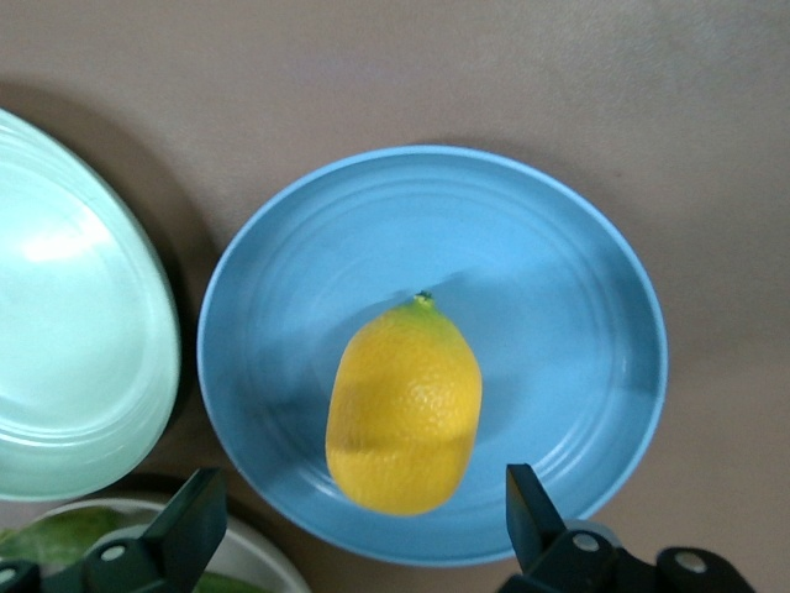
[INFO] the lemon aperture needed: 5.6cm.
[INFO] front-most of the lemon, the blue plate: The lemon.
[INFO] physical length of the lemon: 8.5cm.
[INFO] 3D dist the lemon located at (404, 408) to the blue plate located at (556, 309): 7.9cm.
